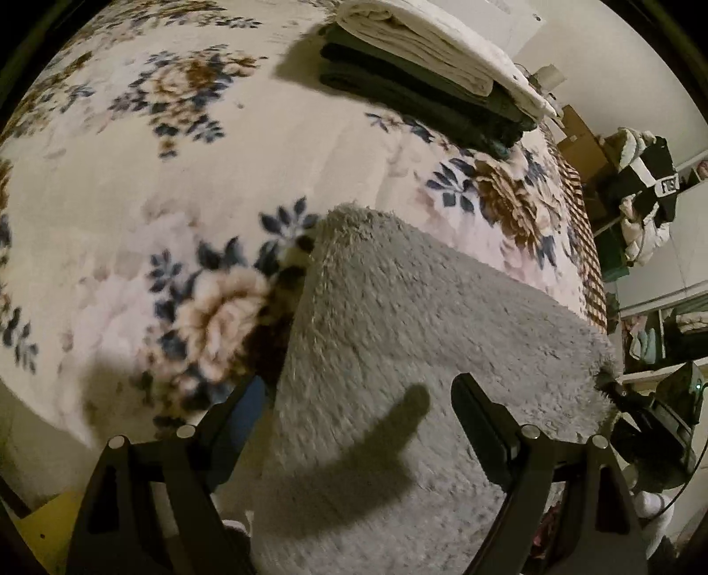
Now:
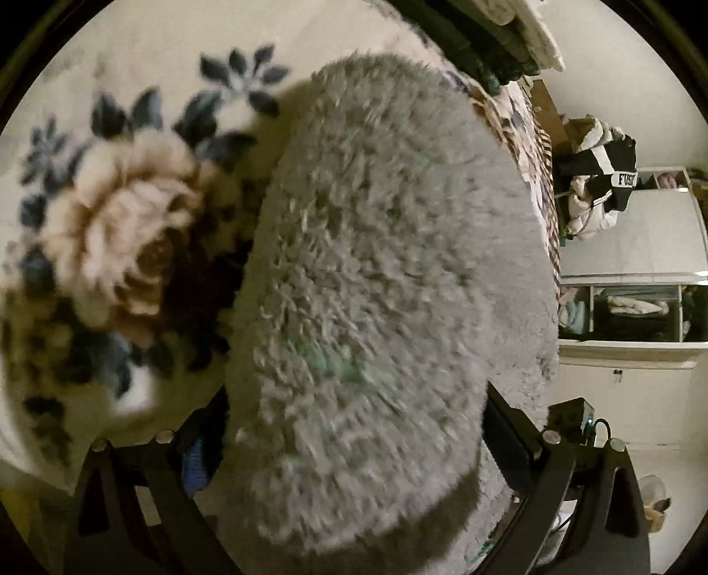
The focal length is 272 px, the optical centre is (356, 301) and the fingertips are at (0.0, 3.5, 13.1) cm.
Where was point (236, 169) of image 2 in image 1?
[296, 290]
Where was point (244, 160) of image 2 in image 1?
[299, 285]
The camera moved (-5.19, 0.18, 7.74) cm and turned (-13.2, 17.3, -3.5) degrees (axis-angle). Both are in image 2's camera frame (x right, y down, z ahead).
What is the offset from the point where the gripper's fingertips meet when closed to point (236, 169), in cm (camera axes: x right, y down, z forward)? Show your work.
Same point in image 1: (296, 290)
Lens distortion: too large to triangulate
Estimated depth ≈ 11.2 cm
Right of the camera ≈ -5.9 cm
Down from the camera ≈ -6.4 cm
Offset = (right, down, depth) - fingertips = (-5.9, -6.4, 11.2) - (0.0, 3.5, 13.1) = (-5.9, -9.9, -1.9) cm
Between the fingers? no
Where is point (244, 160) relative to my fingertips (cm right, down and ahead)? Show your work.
Same point in image 1: (299, 285)
Lens distortion: too large to triangulate
Estimated depth ≈ 11.3 cm
Right of the camera ≈ -5.5 cm
Down from the camera ≈ -6.9 cm
Offset = (right, down, depth) - fingertips = (-5.5, -6.9, 11.3) - (0.0, 3.5, 13.1) = (-5.5, -10.4, -1.8) cm
Between the fingers? no
